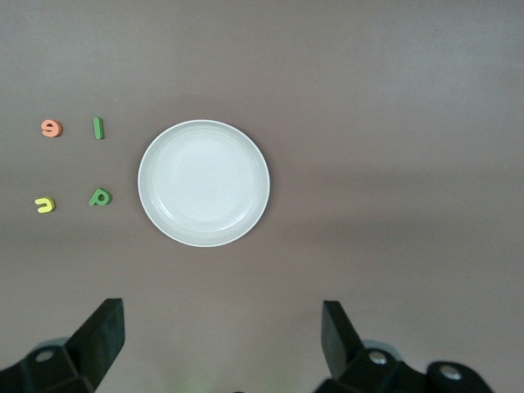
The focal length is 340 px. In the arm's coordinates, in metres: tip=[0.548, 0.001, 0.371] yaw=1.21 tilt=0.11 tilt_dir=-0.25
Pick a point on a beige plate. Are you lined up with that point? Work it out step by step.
Beige plate: pixel (203, 183)
Going straight down, the gripper lands at: (235, 171)
Offset right in the image: about -0.050 m
Offset up in the image: about -0.017 m
Image right, in the arm's axes = (cos(yaw), sin(yaw)) = (cos(1.21), sin(1.21)) = (0.353, 0.936)
Image up, in the arm's axes = (-sin(yaw), cos(yaw)) = (-0.936, 0.353)
Move = offset right * image right + offset up * image up = -0.050 * (0.353, 0.936) + (-0.017) * (-0.936, 0.353) = (-0.002, -0.053) m
Goal = tip + move = (0.548, 0.001) + (-0.002, -0.053) = (0.546, -0.052) m
Length of the move = sqrt((-0.002)^2 + (-0.053)^2) = 0.053 m
Lined up (within 0.02 m)? 0.053 >= 0.02, so no
